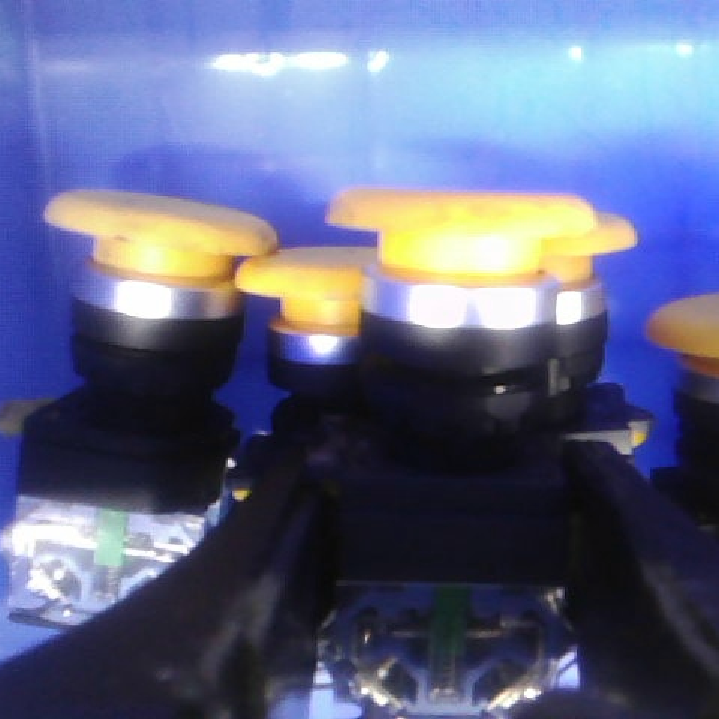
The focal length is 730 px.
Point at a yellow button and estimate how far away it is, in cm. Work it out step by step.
Pixel: (315, 280)
Endpoints: (306, 247), (306, 330)
Span in the image = 330 - 247 = 83 px
Physical span: about 1.5 cm
Distance = focal length * physical span / span in the image = 730 * 1.5 / 83 = 13.2 cm
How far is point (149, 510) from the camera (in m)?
0.13
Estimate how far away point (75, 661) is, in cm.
6.3
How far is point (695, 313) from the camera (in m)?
0.14
